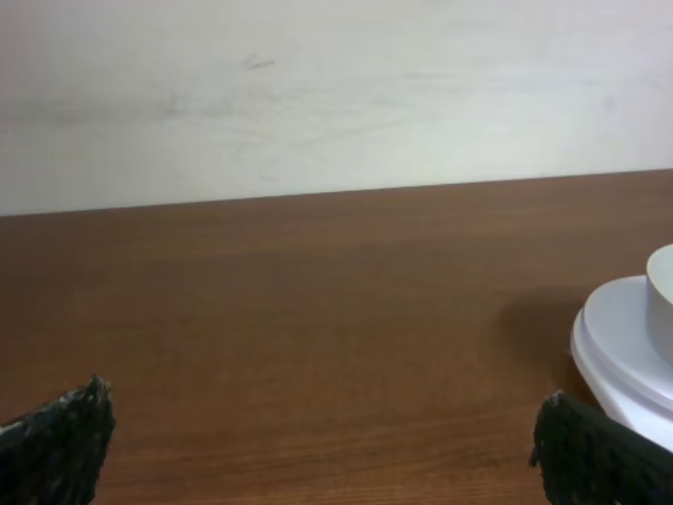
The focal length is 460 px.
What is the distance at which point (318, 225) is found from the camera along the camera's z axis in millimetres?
546

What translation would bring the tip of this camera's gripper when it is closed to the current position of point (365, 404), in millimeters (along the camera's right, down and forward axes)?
(21, 69, 214)

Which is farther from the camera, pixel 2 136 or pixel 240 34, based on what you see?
pixel 2 136

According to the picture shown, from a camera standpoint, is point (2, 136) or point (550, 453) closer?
point (550, 453)

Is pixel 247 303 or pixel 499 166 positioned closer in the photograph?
pixel 247 303

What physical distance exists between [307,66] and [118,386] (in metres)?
0.406

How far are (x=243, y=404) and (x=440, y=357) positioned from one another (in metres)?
0.150

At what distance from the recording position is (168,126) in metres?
0.569

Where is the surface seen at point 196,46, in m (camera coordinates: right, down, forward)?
(-0.162, -0.239, 0.526)

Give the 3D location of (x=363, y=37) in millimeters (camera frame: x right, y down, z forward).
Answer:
(32, -253, 533)

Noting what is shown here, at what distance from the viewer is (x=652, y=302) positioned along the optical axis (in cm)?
27.0

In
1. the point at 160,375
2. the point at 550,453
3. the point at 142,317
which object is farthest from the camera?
the point at 142,317

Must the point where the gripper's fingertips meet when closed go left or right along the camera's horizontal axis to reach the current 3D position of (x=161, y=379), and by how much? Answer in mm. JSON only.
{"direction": "left", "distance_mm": 129}

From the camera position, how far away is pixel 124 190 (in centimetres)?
60.6

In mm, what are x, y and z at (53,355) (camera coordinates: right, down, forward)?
(-230, 84, 365)

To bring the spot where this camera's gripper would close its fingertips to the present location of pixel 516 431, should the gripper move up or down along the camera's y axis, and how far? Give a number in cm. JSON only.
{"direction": "down", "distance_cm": 7.8}

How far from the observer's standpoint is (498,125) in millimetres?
597

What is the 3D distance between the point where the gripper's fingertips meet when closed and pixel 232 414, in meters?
0.235

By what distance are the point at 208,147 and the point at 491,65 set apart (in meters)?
0.369

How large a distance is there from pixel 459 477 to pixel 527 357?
119 millimetres

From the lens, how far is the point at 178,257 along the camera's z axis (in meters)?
0.494

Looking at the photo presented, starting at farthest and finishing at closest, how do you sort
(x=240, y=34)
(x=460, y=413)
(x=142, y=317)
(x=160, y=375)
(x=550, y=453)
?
(x=240, y=34) > (x=142, y=317) > (x=160, y=375) > (x=460, y=413) > (x=550, y=453)

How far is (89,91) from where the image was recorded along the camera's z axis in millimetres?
541

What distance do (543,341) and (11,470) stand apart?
359 millimetres

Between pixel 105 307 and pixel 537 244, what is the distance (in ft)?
1.432

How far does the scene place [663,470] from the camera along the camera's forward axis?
0.212 feet

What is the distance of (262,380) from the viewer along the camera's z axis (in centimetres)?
33.2
